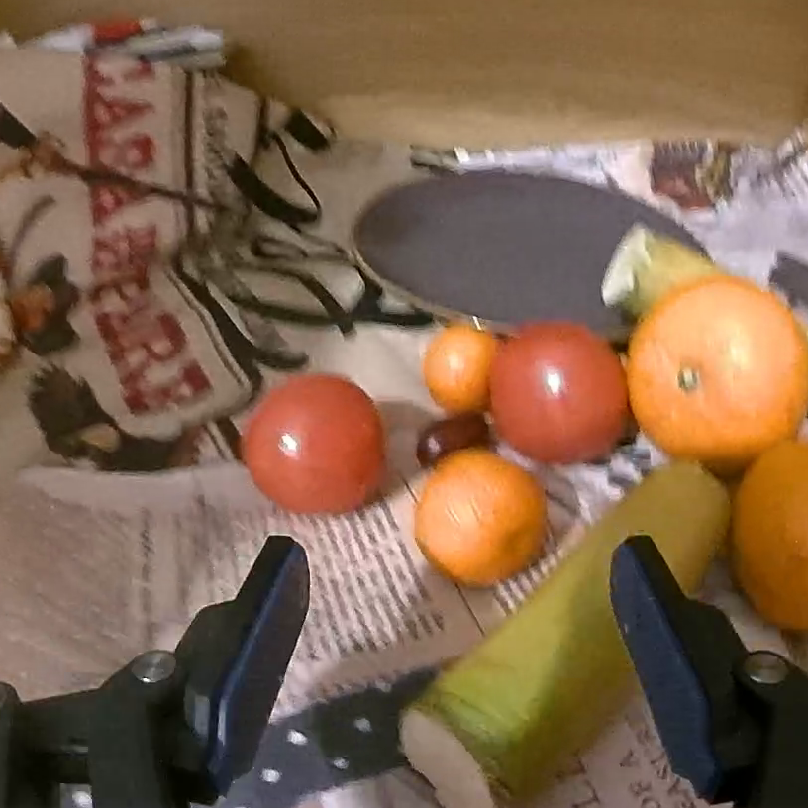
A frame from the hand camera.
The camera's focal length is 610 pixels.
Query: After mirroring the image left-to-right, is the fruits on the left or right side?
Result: Left.
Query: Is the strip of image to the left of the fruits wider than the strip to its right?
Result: Yes.
